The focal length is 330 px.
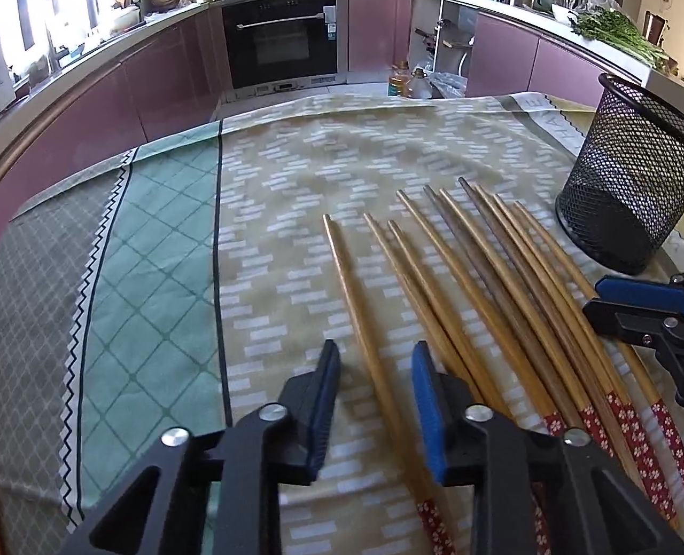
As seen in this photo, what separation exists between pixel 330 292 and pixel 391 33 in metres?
2.431

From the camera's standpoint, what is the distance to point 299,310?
145mm

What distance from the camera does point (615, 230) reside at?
0.135 m

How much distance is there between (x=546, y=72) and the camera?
2.331ft

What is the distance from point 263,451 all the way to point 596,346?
0.148m

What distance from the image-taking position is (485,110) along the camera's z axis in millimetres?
268

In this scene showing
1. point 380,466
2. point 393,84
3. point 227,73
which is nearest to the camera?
point 380,466

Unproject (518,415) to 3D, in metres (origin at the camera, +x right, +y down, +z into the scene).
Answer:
(0.068, 0.056, 0.109)

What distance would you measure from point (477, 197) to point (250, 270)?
0.138 metres

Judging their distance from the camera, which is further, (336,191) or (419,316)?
(336,191)

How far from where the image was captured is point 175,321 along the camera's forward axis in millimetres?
143

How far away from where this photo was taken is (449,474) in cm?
6.2

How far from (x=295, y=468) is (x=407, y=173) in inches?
7.29

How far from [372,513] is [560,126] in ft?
1.170

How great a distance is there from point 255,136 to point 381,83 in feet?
7.630

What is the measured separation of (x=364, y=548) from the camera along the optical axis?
0.275 ft

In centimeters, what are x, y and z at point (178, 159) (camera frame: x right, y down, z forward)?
(-13.2, -9.2, 22.7)

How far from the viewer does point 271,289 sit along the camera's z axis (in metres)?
0.152

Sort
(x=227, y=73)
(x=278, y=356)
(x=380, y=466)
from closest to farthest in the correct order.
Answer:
1. (x=380, y=466)
2. (x=278, y=356)
3. (x=227, y=73)

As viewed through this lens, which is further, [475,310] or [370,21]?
[370,21]

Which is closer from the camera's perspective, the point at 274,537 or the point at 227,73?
the point at 274,537

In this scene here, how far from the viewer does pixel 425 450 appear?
105 millimetres

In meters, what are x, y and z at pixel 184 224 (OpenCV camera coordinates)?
(-0.096, -0.031, 0.183)
